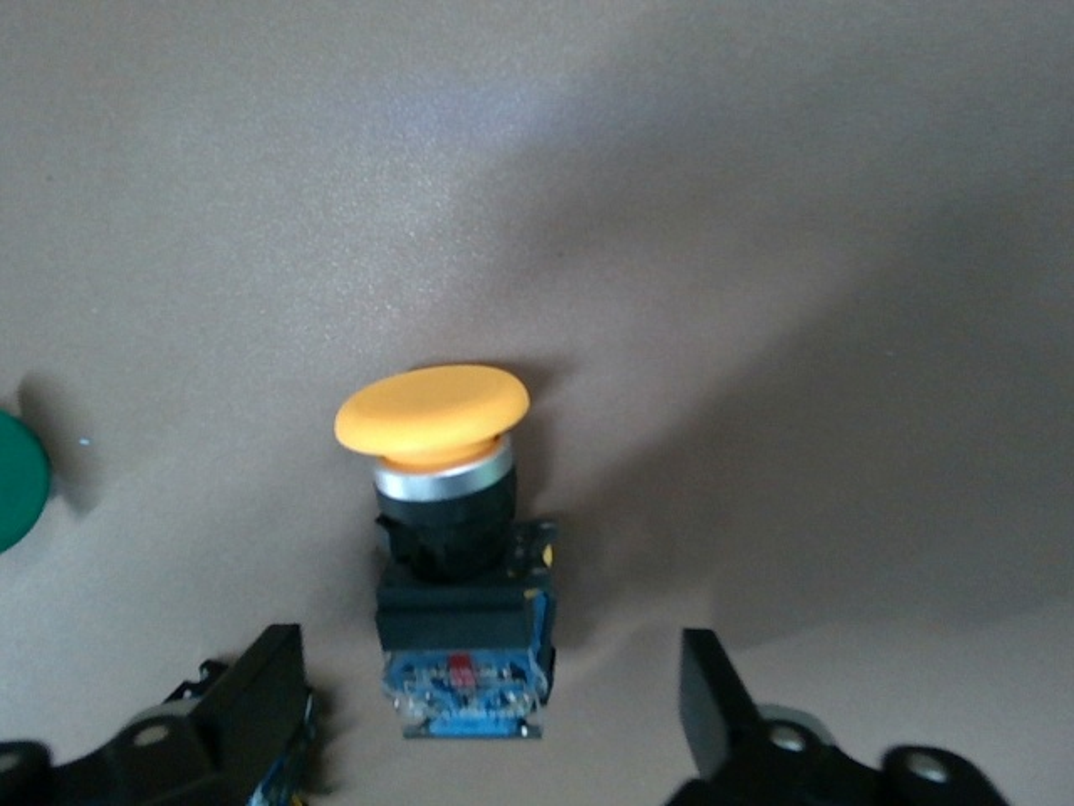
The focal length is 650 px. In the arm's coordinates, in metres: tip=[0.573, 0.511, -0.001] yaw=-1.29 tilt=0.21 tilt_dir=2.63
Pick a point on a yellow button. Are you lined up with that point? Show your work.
Yellow button: at (442, 538)
Going straight down, the gripper lands at: (498, 642)
Offset right in the picture ≈ -0.005 m
Offset up in the picture ≈ 0.042 m
Picture right, in the arm's axes = (cos(yaw), sin(yaw)) = (cos(-1.29), sin(-1.29)) = (0.277, -0.961)
Picture up, in the arm's axes = (-sin(yaw), cos(yaw)) = (0.961, 0.277)
Move = offset right · picture right + offset up · picture up = -0.005 · (0.277, -0.961) + 0.042 · (0.961, 0.277) = (0.039, 0.016) m
Goal = tip + move = (0.573, 0.511) + (0.039, 0.016) = (0.612, 0.527) m
Distance to move = √(0.039² + 0.016²) = 0.042 m
Lined up (within 0.02 m)? 0.042 ≥ 0.02, so no
